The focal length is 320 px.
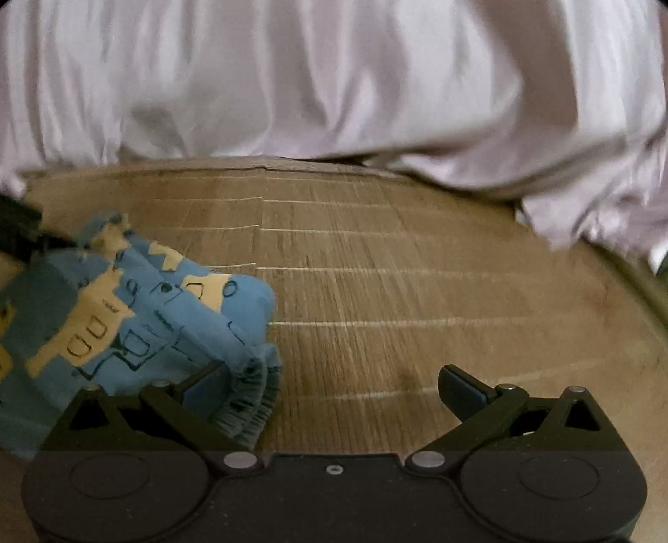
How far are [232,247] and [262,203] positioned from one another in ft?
0.285

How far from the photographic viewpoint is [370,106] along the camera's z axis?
381 millimetres

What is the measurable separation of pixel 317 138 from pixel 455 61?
218 mm

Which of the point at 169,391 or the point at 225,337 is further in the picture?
the point at 225,337

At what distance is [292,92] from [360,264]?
28.0 cm

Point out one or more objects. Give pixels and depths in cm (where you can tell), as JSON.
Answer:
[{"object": "pants", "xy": [130, 312]}, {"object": "ribbed hem", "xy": [250, 402], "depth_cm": 12.2}, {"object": "floor", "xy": [396, 295], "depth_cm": 24.5}]

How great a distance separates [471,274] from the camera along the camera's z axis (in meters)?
0.284

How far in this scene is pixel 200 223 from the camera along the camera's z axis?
0.959 feet

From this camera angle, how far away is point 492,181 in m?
0.381

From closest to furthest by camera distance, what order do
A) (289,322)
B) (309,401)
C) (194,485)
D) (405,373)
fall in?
(194,485), (309,401), (405,373), (289,322)

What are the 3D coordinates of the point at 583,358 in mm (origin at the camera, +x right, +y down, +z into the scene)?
(221, 74, 212)

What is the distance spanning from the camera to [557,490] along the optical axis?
3.6cm

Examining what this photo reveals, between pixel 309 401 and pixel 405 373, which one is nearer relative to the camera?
pixel 309 401

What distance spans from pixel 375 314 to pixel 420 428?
0.090 metres

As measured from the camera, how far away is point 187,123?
0.383 meters

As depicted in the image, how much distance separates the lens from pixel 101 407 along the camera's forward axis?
63 millimetres

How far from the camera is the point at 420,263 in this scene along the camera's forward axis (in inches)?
11.21

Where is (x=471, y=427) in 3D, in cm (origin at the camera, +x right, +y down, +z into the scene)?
(3.2, 3.6, 6.4)
